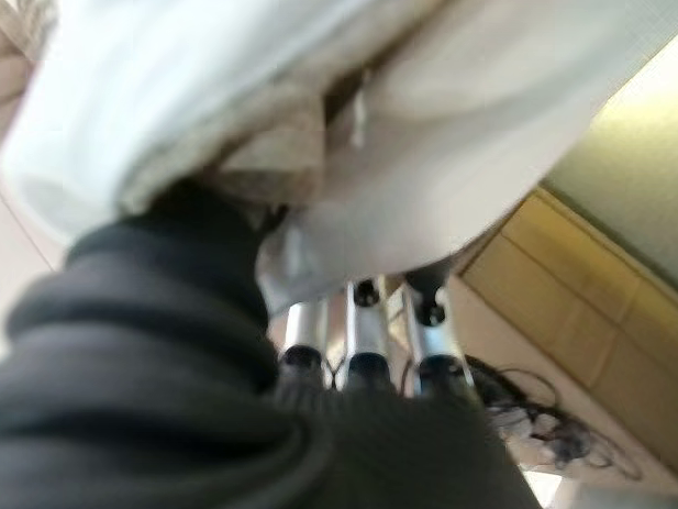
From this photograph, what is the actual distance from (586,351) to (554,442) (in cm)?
20.2

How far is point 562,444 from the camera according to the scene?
2.059ft

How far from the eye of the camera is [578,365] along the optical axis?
20.75 inches

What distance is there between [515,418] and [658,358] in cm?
22.8

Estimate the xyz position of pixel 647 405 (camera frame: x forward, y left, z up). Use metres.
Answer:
(0.538, -0.435, -0.211)

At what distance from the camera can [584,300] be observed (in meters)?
0.568

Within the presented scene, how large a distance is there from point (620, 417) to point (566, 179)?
38.6 cm

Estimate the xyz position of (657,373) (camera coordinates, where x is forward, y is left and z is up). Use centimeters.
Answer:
(56.0, -46.9, -17.3)

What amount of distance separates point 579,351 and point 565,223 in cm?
21.2

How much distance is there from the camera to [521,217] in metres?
0.596

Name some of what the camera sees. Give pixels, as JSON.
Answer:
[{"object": "bunched white cloth", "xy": [432, 156]}]

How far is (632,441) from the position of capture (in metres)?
0.528

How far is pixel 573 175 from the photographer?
2.122 ft

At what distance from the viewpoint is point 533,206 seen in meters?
0.615

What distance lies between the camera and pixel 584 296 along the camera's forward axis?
57.1 cm
